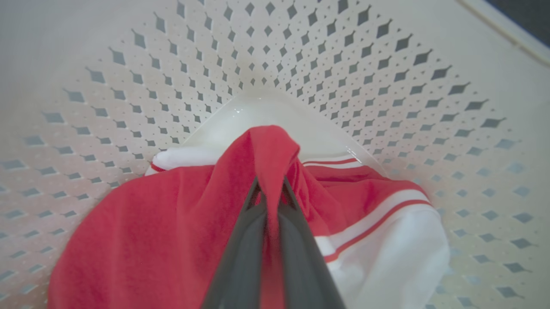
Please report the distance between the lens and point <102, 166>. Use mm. 147 mm
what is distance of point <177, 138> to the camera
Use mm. 195 mm
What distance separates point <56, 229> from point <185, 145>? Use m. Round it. 0.11 m
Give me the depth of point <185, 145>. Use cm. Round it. 20 cm
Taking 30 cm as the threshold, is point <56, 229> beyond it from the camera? Nope
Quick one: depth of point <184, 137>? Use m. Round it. 0.20 m
